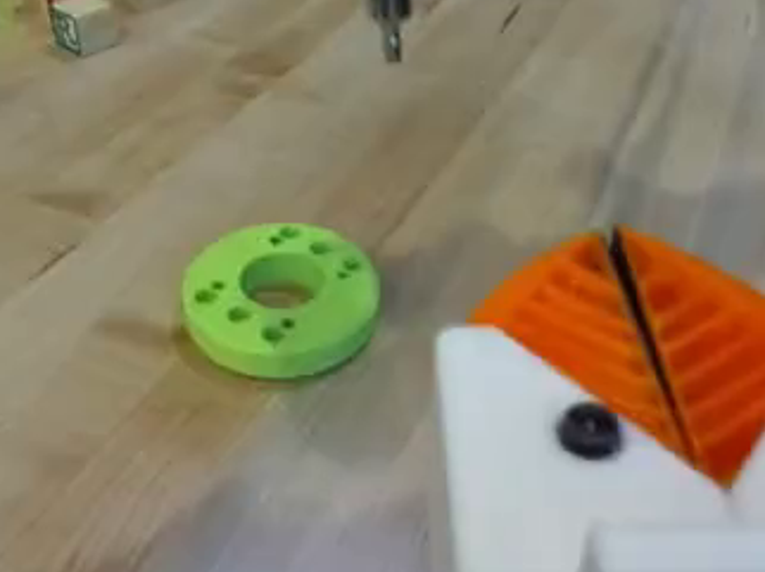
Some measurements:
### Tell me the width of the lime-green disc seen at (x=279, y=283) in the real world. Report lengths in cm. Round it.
9 centimeters or so.

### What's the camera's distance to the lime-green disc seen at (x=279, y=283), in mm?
Maybe 411 millimeters.

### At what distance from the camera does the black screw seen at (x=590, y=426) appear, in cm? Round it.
That's 12 centimeters.

